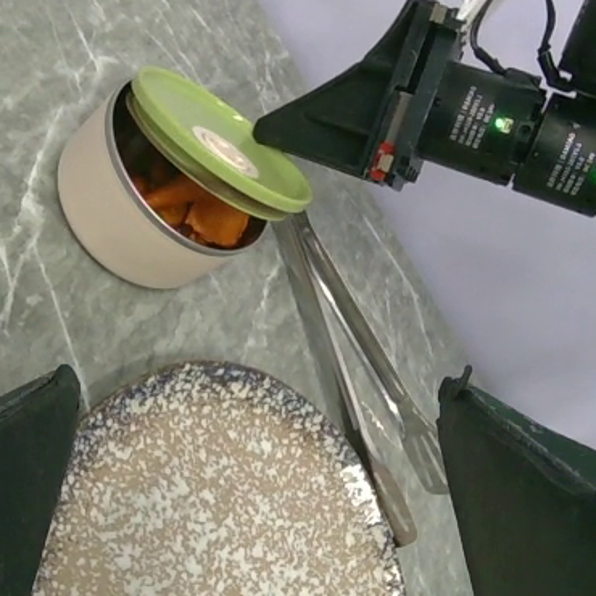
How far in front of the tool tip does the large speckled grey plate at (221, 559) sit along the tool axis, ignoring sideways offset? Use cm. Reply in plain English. The fingertips would draw even with the large speckled grey plate after a forward move of 3.3 centimeters.
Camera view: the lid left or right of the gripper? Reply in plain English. Compared with the jaws, the lid is off to the left.
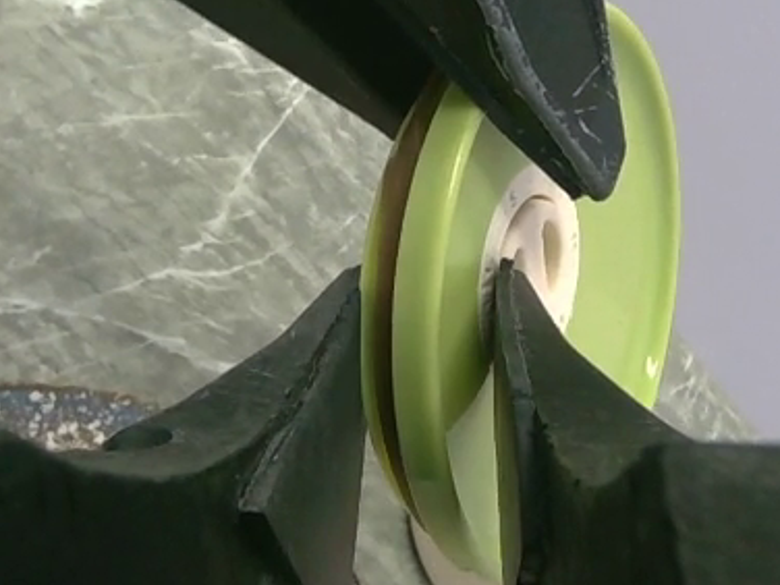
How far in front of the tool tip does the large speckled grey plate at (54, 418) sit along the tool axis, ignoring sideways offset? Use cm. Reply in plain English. The fingertips would draw even with the large speckled grey plate after a forward move of 3.6 centimeters.
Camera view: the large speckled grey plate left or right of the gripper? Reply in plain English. Compared with the jaws, the large speckled grey plate is off to the left.
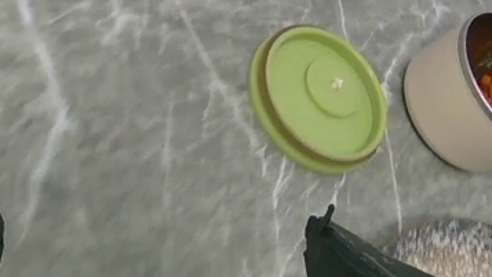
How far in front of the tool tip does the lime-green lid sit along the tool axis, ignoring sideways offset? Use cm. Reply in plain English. The fingertips would draw even with the lime-green lid after a forward move of 20.0 centimeters.
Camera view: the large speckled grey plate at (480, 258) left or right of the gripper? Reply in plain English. Compared with the jaws, the large speckled grey plate is off to the right.
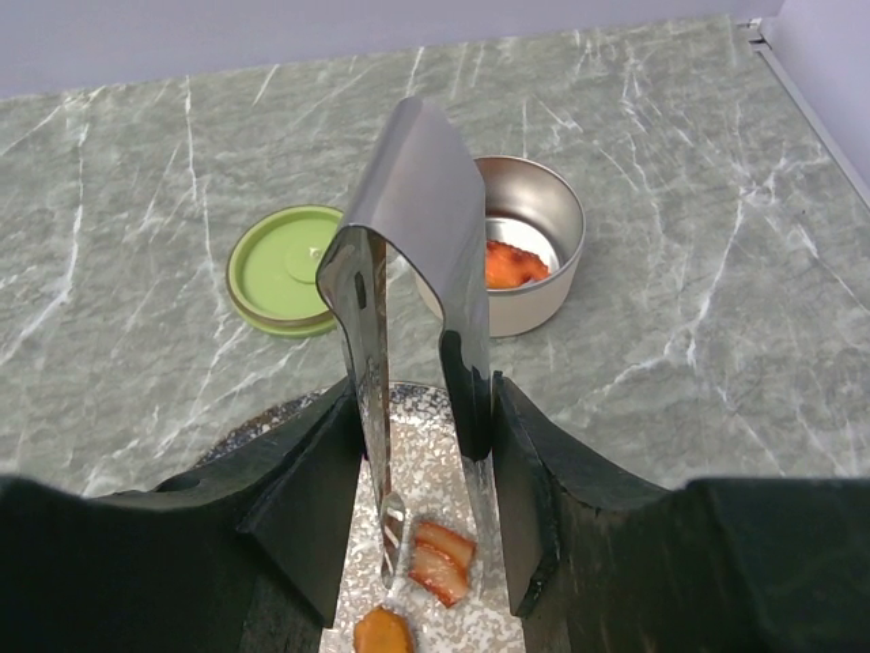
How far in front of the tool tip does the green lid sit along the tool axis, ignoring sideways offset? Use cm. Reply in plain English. The fingertips would draw even with the green lid after a forward move of 21.0 centimeters.
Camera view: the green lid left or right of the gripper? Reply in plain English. Compared with the jaws, the green lid is off to the left.
